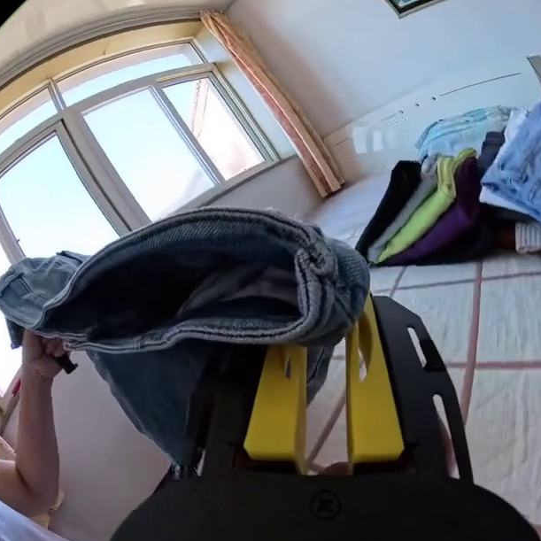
Would you say the spot at pixel (270, 429) or the spot at pixel (348, 192) is farther from the camera?
Answer:
The spot at pixel (348, 192)
Am I right that the spot at pixel (404, 408) is closer to the camera than the spot at pixel (490, 142), or not?
Answer:
Yes
Tell me the distance from the viewpoint to the spot at pixel (268, 159). Give it in inches.
Answer:
82 inches
Which is further into the scene, the spot at pixel (490, 370) or the spot at pixel (254, 165)?
Answer:
The spot at pixel (254, 165)
How much distance lies between the spot at pixel (268, 159) and the spot at pixel (270, 429), point to point (inches)?
Answer:
89 inches
